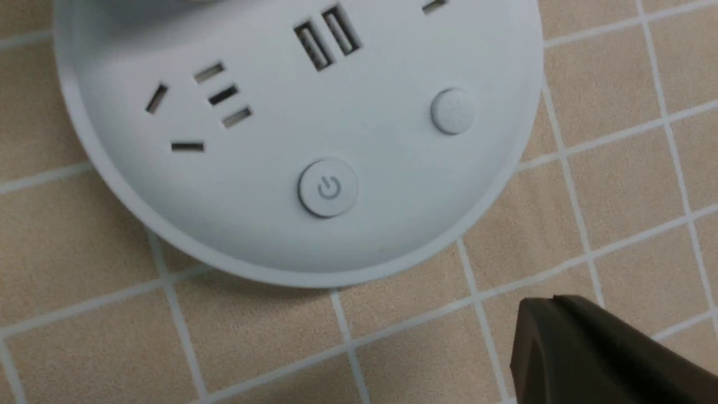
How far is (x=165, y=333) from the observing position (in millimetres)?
153

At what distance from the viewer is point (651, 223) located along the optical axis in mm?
193

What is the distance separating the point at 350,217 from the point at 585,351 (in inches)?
2.54

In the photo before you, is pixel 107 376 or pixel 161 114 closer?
pixel 161 114

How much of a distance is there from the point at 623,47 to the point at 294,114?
13.2 cm

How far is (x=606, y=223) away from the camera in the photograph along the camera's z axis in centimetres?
18.8

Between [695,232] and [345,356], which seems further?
[695,232]

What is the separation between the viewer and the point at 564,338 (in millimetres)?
97

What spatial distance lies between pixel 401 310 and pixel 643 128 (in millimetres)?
114

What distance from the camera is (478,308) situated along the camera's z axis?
0.581 feet

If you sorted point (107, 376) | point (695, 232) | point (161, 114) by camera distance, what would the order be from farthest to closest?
1. point (695, 232)
2. point (107, 376)
3. point (161, 114)

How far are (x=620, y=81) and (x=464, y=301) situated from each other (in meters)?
0.100

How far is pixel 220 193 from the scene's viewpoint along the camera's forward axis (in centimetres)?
12.7

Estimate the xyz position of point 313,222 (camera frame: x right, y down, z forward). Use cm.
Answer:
(-1.2, 0.4, 13.2)

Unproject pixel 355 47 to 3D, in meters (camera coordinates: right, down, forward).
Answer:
(-0.001, -0.042, 0.134)

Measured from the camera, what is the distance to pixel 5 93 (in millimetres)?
140

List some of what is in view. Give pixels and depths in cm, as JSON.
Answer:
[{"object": "desk lamp", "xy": [387, 168], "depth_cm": 13.5}, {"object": "round button", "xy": [328, 188], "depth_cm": 13.0}]

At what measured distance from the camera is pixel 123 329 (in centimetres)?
15.0
